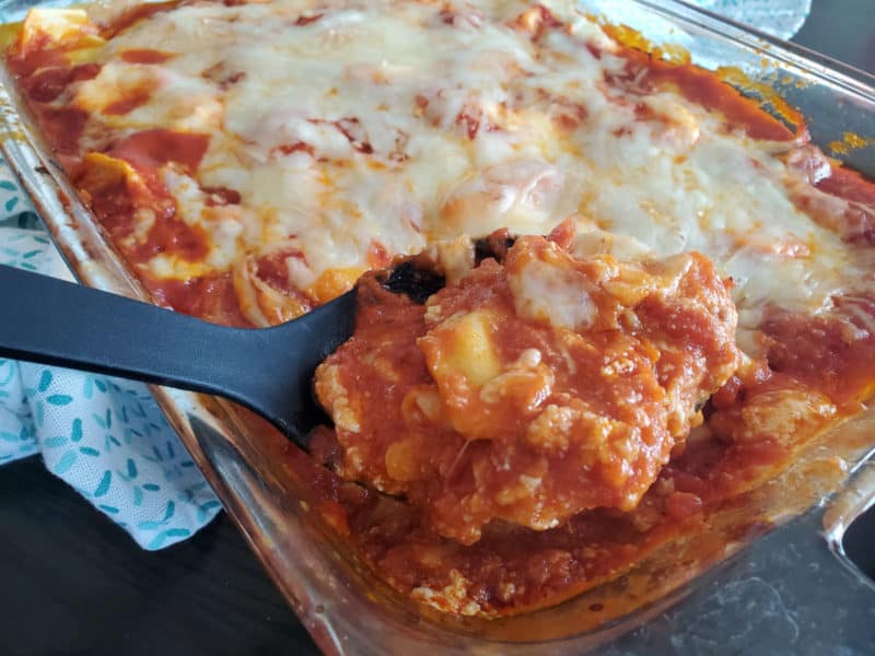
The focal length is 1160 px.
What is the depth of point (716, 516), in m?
0.344
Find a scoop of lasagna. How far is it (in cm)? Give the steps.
Position in the image: (529, 384)
Opposite edges: (339, 433), (733, 331)
Size in the image = sqrt((733 - 339)**2 + (433 - 331)**2) = 407 px
Actual size ~ 11.0 cm
Depth = focal length * actual size / size in the image = 1160 * 11.0 / 407 = 31.4 cm
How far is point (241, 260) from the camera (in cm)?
40.3
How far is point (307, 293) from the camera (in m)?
0.394
